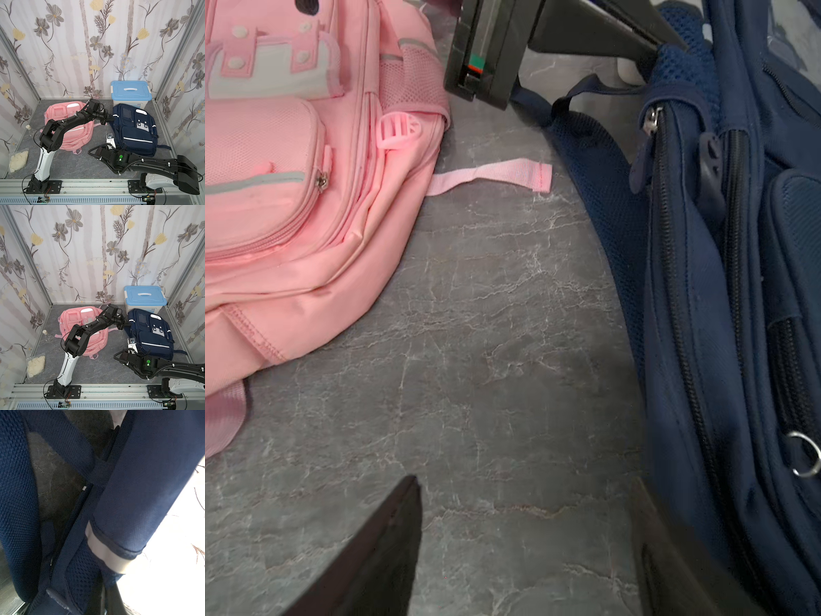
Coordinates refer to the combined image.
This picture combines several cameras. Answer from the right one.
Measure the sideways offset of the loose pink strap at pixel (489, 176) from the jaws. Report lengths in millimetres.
28 mm to the left

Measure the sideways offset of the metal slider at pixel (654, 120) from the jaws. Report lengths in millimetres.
64 mm to the right

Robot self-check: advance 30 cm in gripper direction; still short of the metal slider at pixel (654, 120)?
no

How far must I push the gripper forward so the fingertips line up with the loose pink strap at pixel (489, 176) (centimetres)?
27.9 cm

